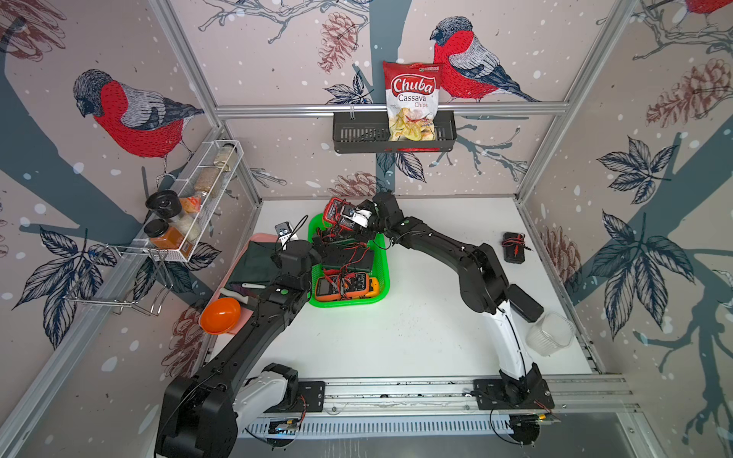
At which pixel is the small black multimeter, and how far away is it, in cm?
(513, 243), 101.8 cm
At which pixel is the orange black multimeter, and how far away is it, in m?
(345, 285), 0.865 m
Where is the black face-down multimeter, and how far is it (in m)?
(351, 256), 0.918 m
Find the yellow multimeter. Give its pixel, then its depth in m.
(373, 291), 0.893 m
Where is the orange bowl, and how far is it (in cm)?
(218, 316), 85.8 cm
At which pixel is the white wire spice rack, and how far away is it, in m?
(215, 162), 0.852 m
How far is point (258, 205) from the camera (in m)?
1.266
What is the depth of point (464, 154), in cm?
114.5
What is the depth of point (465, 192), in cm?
126.4
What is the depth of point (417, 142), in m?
0.875
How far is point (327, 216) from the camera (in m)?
0.907
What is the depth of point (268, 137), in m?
1.066
